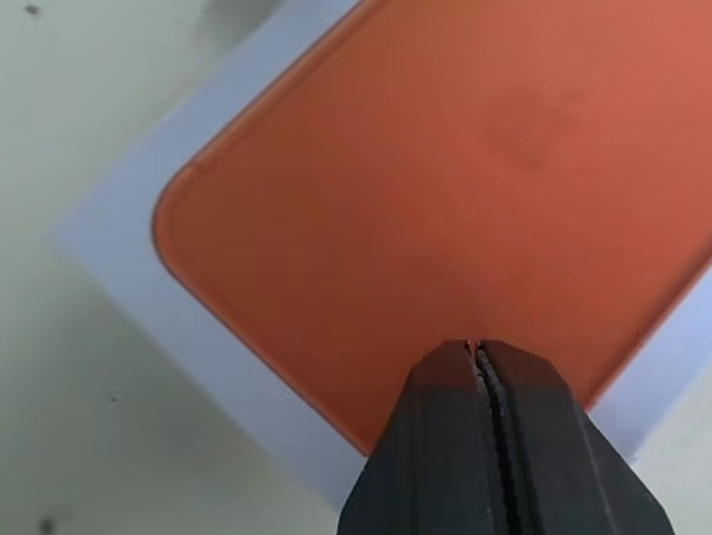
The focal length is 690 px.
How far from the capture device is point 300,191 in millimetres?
107

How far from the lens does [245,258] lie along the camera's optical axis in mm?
105

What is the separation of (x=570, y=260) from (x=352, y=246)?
3.3 centimetres

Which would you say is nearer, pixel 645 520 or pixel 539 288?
pixel 645 520

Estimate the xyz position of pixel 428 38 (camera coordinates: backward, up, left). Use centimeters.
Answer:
(-11.7, 3.8, -1.2)

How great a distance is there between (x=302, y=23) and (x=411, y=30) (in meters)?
0.019

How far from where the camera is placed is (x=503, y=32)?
0.116m

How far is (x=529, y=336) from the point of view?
10.0cm

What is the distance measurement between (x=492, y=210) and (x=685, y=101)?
1.46 inches

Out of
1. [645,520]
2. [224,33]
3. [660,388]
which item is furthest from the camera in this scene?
[224,33]

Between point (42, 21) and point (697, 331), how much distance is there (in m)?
0.139

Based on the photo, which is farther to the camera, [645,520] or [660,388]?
[660,388]

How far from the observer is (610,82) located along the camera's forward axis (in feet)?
0.364

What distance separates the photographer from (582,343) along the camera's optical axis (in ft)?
0.328

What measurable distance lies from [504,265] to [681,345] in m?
0.031

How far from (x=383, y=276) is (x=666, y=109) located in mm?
54

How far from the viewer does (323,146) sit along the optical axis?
0.109m

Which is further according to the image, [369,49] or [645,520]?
[369,49]

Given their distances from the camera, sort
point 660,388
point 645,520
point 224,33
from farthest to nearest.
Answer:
1. point 224,33
2. point 660,388
3. point 645,520

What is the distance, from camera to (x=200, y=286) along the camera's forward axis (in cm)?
10.6

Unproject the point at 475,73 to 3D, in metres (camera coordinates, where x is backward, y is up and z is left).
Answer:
(-0.113, 0.032, -0.020)

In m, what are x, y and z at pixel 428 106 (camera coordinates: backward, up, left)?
(-0.112, 0.026, -0.012)

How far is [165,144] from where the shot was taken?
115mm
